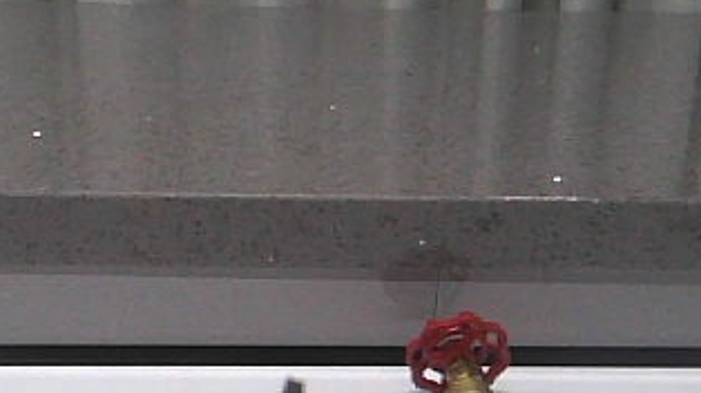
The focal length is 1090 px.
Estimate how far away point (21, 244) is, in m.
0.558
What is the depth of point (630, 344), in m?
0.595
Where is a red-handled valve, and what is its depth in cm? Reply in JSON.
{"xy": [452, 340], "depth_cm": 52.9}
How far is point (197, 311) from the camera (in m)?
0.579
